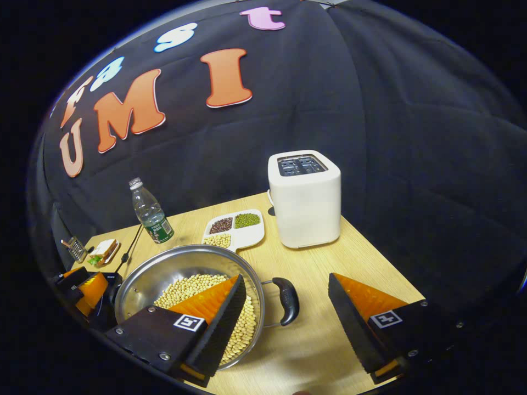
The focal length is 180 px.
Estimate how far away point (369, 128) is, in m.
0.59
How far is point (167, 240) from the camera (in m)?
0.32
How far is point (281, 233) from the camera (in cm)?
30.7
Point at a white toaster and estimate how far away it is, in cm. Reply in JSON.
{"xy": [303, 173], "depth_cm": 27.2}
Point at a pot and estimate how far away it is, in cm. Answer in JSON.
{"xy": [186, 261], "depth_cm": 26.6}
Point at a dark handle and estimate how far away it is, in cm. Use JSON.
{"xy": [289, 294], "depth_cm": 16.2}
